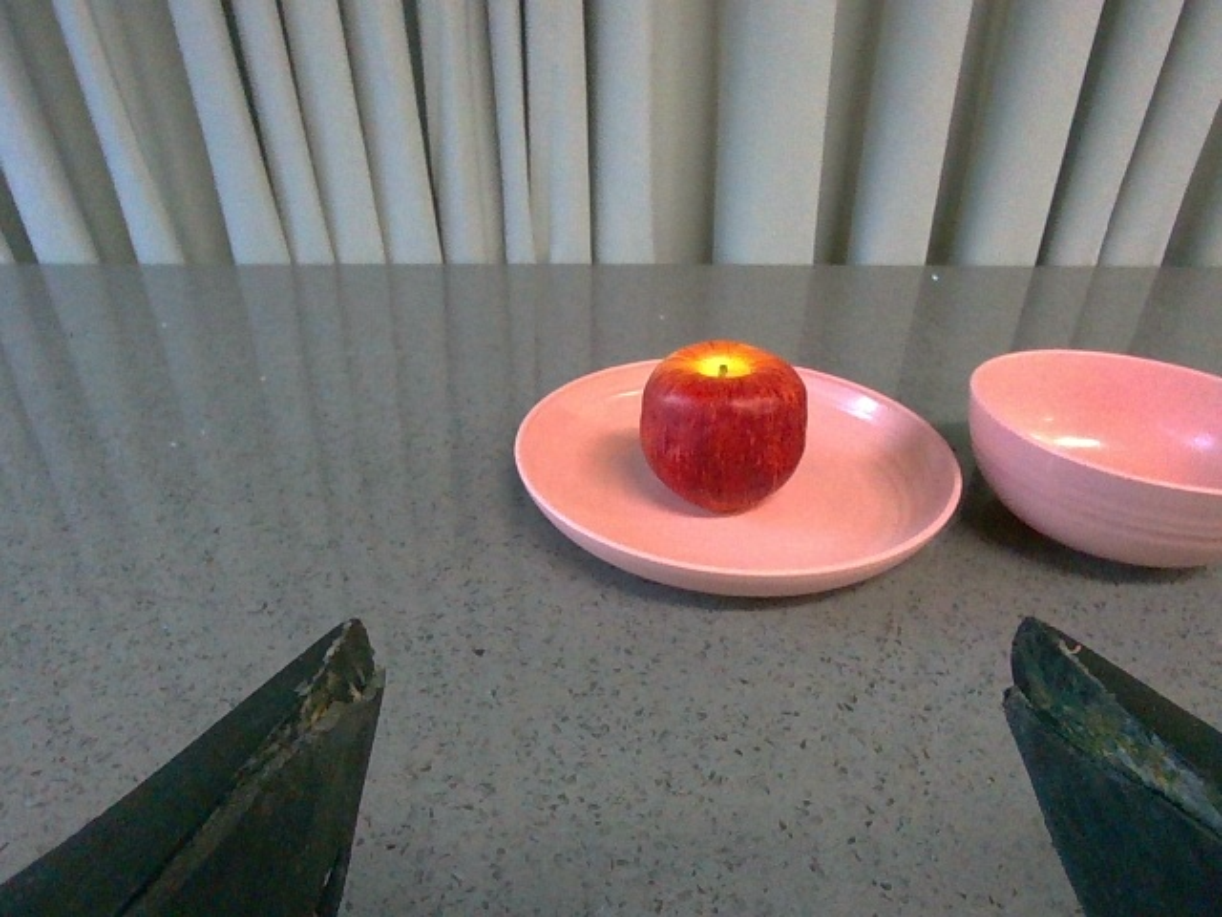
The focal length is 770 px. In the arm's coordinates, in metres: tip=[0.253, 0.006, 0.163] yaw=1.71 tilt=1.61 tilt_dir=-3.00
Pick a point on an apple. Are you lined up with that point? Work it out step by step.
Apple: pixel (724, 426)
Where the gripper would land if lowered straight down: below the image
Offset right in the image: about 0.037 m
Offset up in the image: about 0.192 m
Image right, in the arm's axes = (cos(yaw), sin(yaw)) = (cos(1.71), sin(1.71)) = (-0.139, 0.990)
Image up, in the arm's axes = (-sin(yaw), cos(yaw)) = (-0.990, -0.139)
Move = offset right * image right + offset up * image up = 0.037 * (-0.139, 0.990) + 0.192 * (-0.990, -0.139) = (-0.195, 0.010) m
Goal = tip + move = (0.253, 0.006) + (-0.195, 0.010) = (0.058, 0.016) m
Length of the move = sqrt((-0.195)^2 + 0.010^2) = 0.195 m
Lined up (within 0.02 m)? 0.195 >= 0.02, so no
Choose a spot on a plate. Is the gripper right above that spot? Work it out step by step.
Plate: pixel (858, 518)
Where the gripper would land if lowered straight down: below the image
Offset right in the image: about 0.101 m
Offset up in the image: about 0.203 m
Image right, in the arm's axes = (cos(yaw), sin(yaw)) = (cos(1.71), sin(1.71)) = (-0.139, 0.990)
Image up, in the arm's axes = (-sin(yaw), cos(yaw)) = (-0.990, -0.139)
Move = offset right * image right + offset up * image up = 0.101 * (-0.139, 0.990) + 0.203 * (-0.990, -0.139) = (-0.215, 0.072) m
Goal = tip + move = (0.253, 0.006) + (-0.215, 0.072) = (0.038, 0.078) m
Length of the move = sqrt((-0.215)^2 + 0.072^2) = 0.227 m
Lined up (within 0.02 m)? 0.227 >= 0.02, so no
